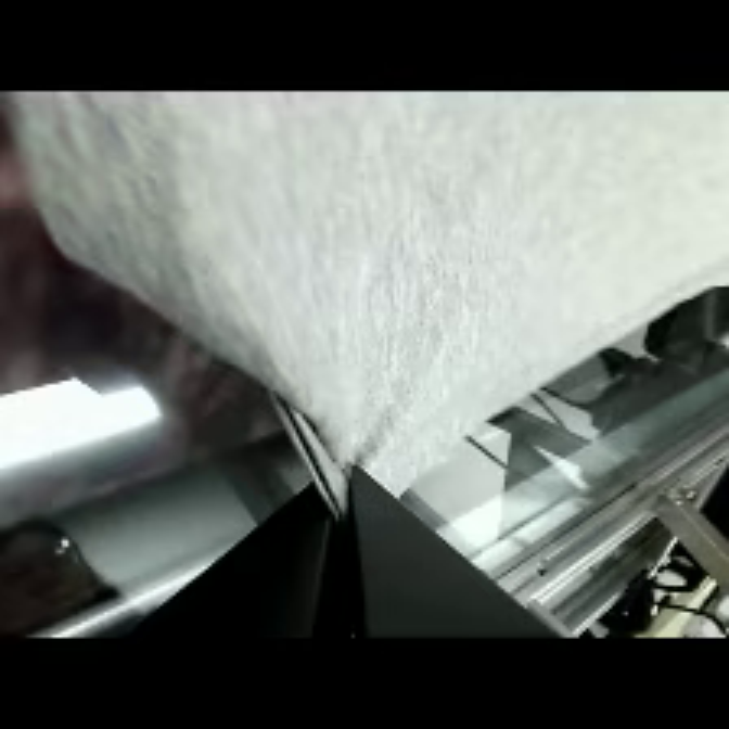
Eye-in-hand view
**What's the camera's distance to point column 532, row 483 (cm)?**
39.1cm

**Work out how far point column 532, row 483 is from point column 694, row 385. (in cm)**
17.2cm

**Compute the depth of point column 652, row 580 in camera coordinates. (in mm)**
694mm

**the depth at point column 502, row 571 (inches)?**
17.6in

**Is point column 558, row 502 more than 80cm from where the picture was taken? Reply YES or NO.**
NO

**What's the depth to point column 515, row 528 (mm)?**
413mm

